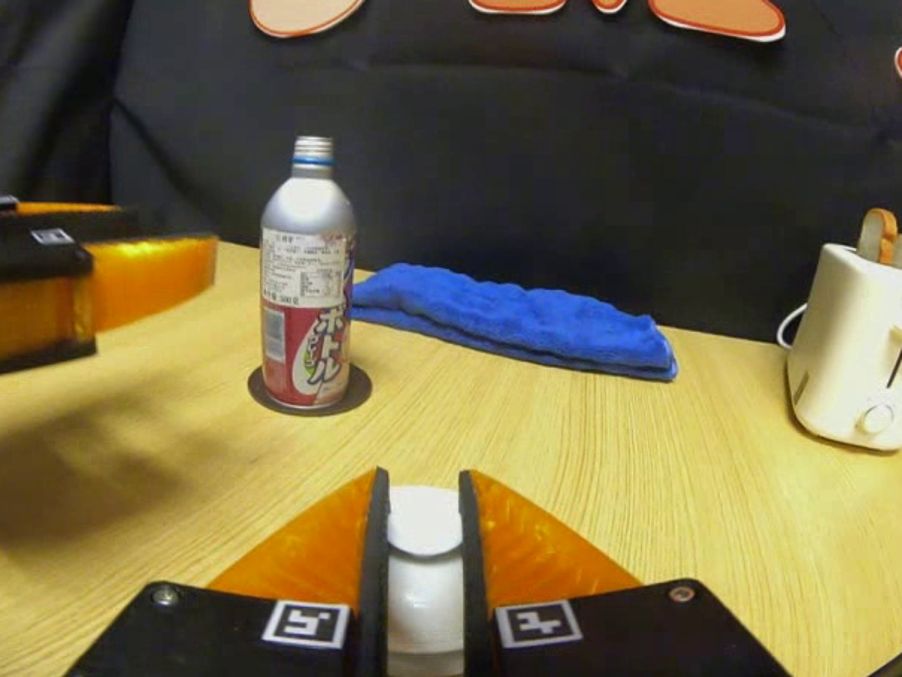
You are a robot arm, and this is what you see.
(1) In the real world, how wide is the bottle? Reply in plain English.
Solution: Probably around 5.8 cm.
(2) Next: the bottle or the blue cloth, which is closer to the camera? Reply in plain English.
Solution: The bottle, I think.
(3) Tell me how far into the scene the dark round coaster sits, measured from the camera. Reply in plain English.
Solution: Somewhere near 35.4 cm.
